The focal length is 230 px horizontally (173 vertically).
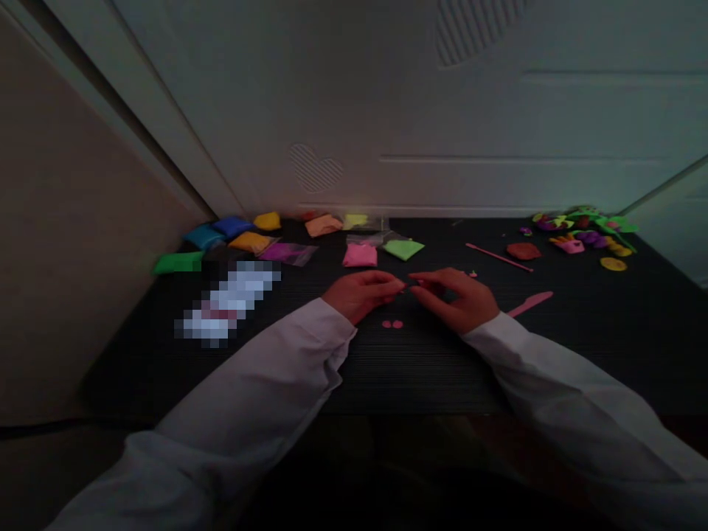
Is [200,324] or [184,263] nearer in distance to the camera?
[200,324]

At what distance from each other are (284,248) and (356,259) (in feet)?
0.373

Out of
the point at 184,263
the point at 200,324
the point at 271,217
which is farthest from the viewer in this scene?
the point at 271,217

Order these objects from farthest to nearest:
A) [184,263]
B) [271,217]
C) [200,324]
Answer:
[271,217], [184,263], [200,324]

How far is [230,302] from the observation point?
12.29 inches

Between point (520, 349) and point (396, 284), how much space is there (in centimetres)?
13.6

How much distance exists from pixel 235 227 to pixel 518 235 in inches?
18.98

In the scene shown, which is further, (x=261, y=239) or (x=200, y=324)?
(x=261, y=239)

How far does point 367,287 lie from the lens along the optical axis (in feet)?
0.813

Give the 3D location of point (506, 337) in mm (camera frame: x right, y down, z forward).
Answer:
(142, 90, 215)

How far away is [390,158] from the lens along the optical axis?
0.430 meters

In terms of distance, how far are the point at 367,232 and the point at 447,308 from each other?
8.81 inches

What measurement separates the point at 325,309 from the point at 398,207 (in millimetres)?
299

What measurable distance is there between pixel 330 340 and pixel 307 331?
0.028m

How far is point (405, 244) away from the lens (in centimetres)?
37.8

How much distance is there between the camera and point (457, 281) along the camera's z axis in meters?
0.241

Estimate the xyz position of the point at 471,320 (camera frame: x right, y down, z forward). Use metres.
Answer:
(0.117, 0.073, 0.230)

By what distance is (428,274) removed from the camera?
25.1cm

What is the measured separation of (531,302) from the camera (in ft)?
1.031

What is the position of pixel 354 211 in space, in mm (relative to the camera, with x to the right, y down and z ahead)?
(1, -133, 434)

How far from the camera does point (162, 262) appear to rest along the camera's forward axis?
34.9 centimetres

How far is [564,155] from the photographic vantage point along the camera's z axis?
0.427 metres

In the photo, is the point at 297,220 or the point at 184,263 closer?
the point at 184,263
